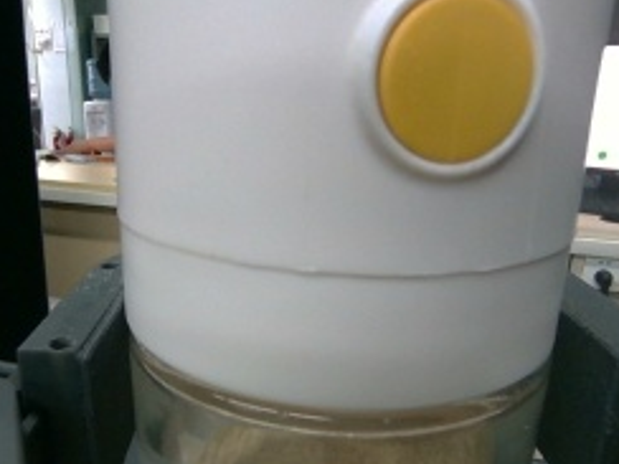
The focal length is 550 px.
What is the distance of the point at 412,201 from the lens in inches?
2.04

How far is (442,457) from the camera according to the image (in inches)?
2.46

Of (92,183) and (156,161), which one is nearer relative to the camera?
(156,161)

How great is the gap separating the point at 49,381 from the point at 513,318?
55 mm

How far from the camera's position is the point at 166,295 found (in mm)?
60

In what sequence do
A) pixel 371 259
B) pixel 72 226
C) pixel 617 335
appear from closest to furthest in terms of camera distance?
1. pixel 371 259
2. pixel 617 335
3. pixel 72 226

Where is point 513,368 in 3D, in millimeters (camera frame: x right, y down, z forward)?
(23, 16, 65)

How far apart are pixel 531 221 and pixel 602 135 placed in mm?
2007

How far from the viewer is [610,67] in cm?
178.2

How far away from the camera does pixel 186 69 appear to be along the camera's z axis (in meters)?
0.051

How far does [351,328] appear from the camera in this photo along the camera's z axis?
0.181ft

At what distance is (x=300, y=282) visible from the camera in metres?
0.054

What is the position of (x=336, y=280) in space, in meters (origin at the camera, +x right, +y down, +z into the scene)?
(0.002, 0.005, 0.053)

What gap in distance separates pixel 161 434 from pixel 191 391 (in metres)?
0.011

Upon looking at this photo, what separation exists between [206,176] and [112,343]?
0.034m

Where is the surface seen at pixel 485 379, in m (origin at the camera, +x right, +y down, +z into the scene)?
(0.019, 0.016, 0.062)

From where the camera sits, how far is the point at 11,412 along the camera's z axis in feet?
0.198

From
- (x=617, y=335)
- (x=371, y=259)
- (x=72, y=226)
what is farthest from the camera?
(x=72, y=226)

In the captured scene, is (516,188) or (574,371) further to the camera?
(574,371)

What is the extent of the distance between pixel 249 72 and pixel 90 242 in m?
1.642

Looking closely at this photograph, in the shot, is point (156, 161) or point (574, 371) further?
point (574, 371)

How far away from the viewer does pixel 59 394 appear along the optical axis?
0.218 ft
